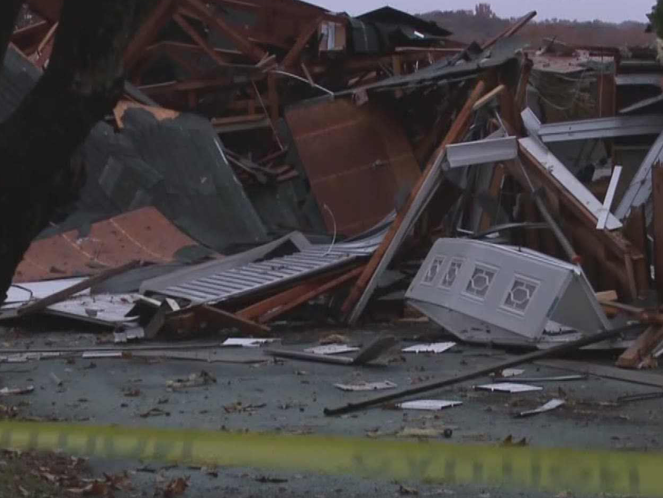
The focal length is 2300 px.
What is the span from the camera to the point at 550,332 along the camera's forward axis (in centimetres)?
2283

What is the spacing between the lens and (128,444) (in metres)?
5.26

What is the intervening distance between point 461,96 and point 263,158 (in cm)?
552

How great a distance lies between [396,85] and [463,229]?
695 centimetres

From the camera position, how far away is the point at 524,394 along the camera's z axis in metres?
17.9

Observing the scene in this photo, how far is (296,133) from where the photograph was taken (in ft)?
134

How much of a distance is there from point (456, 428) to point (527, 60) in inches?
637

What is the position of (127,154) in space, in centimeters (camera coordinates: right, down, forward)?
(-318, -147, 3593)

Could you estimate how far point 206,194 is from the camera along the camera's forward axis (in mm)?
36504

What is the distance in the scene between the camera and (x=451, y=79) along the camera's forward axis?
32940 mm

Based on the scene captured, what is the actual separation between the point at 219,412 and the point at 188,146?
20.8 metres

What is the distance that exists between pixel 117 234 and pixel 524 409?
17944 millimetres

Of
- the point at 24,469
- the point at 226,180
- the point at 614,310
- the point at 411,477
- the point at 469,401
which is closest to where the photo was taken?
the point at 411,477

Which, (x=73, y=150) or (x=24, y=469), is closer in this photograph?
(x=73, y=150)

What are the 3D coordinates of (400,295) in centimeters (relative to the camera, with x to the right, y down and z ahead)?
(83, 56, 2777)

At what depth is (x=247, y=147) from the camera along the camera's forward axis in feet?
138

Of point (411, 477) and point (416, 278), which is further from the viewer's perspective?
point (416, 278)

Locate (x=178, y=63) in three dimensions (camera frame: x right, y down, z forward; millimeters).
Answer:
(-2792, -3387, 42138)

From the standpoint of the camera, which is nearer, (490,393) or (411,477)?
(411,477)

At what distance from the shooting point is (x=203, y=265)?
1156 inches

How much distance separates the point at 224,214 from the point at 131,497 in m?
24.8

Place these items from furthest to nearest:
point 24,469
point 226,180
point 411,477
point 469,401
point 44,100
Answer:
point 226,180
point 469,401
point 24,469
point 44,100
point 411,477

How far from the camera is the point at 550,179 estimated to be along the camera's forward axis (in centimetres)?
2567
